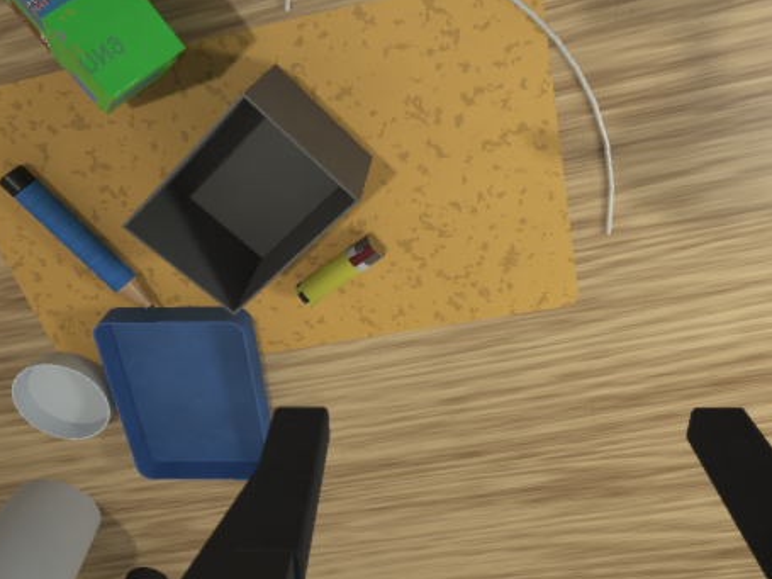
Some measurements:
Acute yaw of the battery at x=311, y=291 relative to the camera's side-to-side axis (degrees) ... 40 degrees
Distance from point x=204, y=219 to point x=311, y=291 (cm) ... 8.4 centimeters
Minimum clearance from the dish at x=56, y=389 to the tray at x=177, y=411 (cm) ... 0.6 centimeters
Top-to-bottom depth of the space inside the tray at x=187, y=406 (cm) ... 1.8 centimeters
